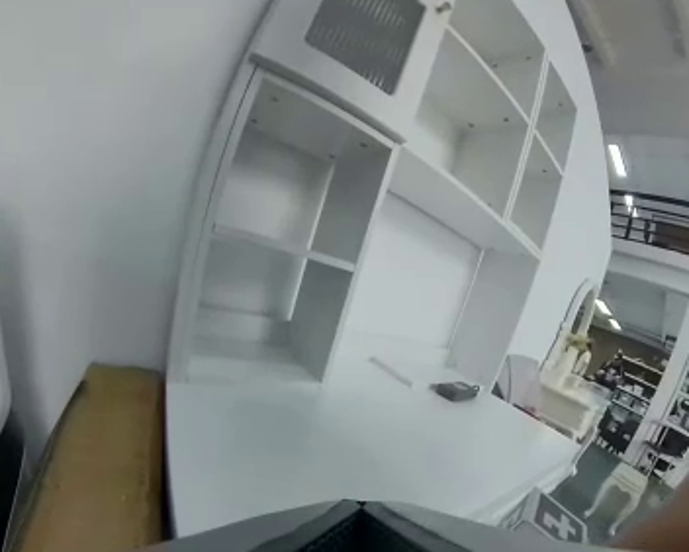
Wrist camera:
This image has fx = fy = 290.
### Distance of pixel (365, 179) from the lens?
24.3 inches

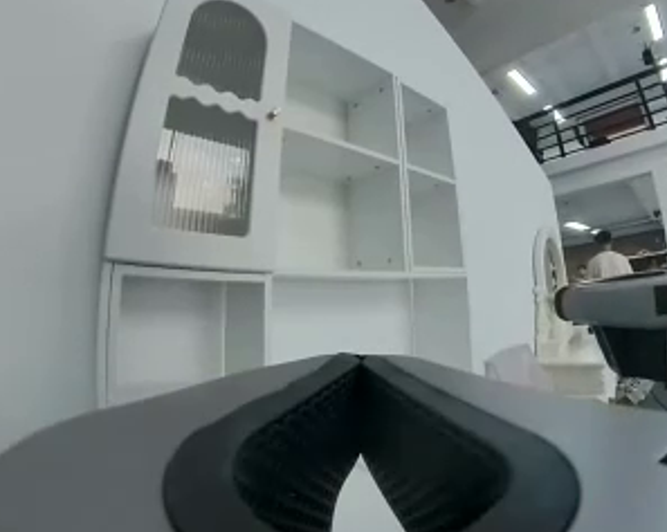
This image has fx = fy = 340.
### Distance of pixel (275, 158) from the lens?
26.8 inches

